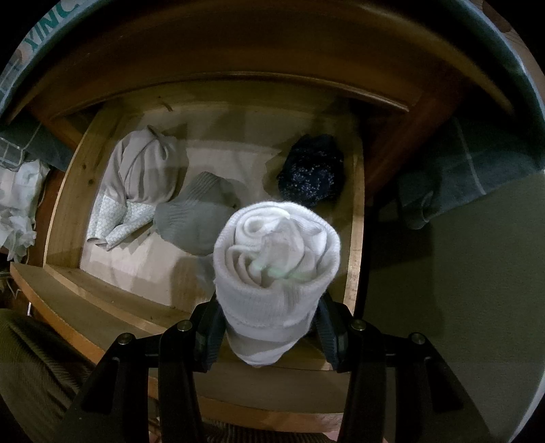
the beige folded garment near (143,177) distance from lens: 206 mm
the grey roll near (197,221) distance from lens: 186 mm
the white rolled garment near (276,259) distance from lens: 78 mm
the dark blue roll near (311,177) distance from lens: 181 mm
